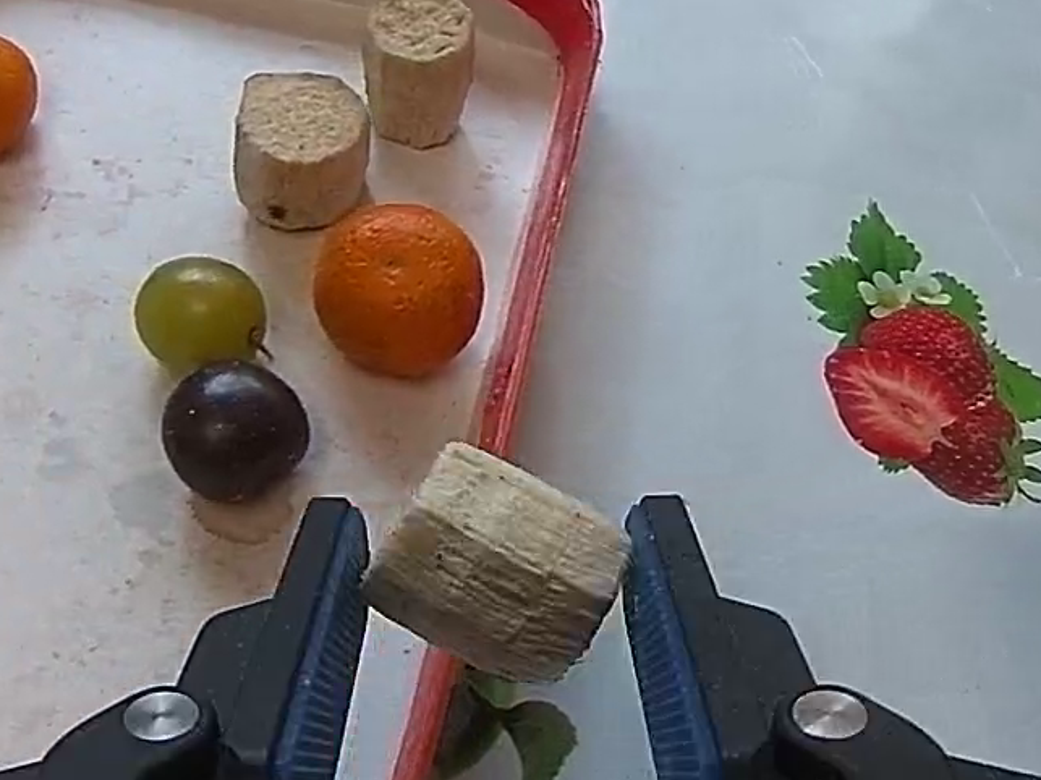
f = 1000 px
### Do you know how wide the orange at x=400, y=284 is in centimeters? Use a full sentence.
The estimated width of the orange at x=400, y=284 is 3.5 cm.

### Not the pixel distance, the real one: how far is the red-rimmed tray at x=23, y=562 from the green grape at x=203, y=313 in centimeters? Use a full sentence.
A straight line from the red-rimmed tray at x=23, y=562 to the green grape at x=203, y=313 would be 6.3 cm long.

